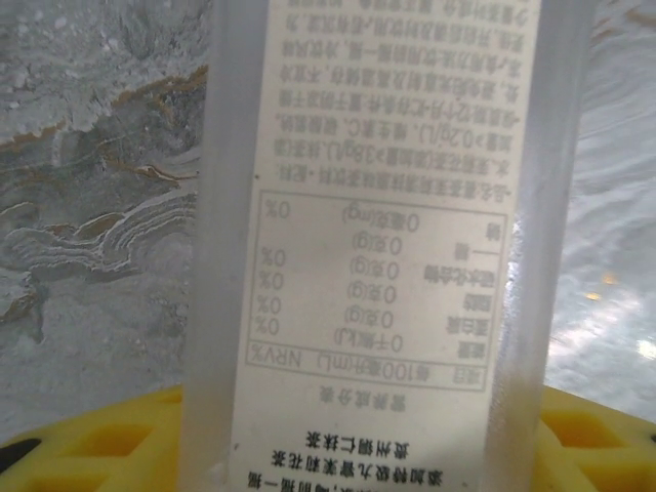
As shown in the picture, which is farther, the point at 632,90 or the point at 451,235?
the point at 632,90

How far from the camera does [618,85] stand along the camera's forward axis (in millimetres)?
130

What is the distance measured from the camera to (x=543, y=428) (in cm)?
6.5

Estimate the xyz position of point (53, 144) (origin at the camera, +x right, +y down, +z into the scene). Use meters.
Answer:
(-0.093, -0.034, 0.132)

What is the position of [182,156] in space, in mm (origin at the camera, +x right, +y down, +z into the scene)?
(-49, -30, 131)

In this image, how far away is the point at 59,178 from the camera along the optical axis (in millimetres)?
132

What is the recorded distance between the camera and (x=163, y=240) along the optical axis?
0.431 ft

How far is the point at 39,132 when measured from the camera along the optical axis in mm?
132

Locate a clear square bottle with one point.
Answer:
[380,205]

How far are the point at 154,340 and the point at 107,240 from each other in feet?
0.12

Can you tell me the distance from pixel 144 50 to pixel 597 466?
0.518 feet

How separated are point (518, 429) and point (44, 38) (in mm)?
172

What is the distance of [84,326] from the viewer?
13.1cm

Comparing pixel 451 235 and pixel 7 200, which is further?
pixel 7 200

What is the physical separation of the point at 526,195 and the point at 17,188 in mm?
153

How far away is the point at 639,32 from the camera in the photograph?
130mm

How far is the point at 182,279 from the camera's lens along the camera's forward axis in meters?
0.13
